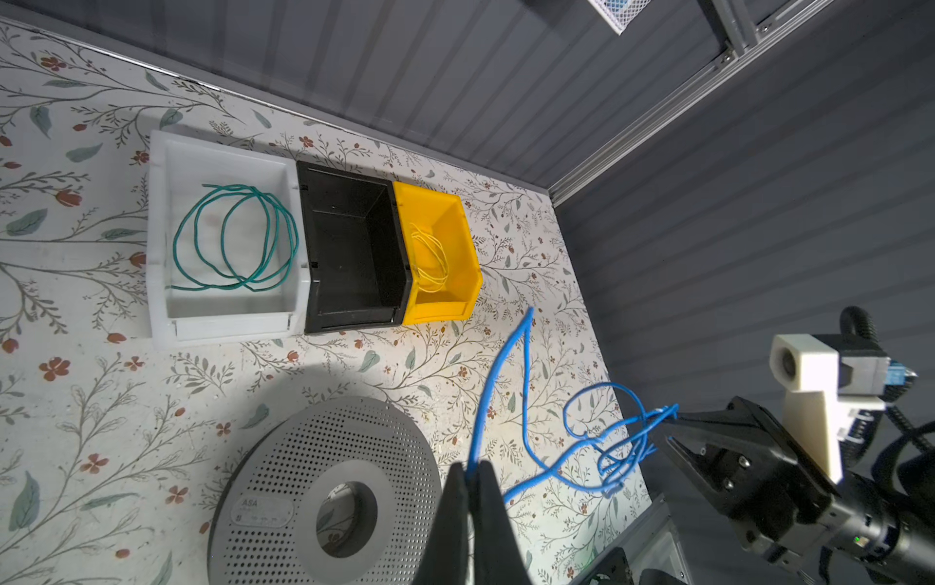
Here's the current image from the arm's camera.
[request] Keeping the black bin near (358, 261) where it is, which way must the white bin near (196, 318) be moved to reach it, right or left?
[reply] right
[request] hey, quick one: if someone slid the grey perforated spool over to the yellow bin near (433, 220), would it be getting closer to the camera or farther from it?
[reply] farther
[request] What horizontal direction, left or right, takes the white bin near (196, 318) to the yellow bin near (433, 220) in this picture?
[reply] right
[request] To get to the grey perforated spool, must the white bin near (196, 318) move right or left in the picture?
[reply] right
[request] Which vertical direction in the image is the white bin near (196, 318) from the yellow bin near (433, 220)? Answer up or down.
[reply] down
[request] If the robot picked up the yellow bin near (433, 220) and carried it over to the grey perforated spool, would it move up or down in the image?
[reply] down
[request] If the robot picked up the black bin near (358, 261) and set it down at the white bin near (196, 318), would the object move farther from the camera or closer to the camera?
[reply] closer
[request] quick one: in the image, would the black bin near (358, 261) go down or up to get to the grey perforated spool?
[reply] down
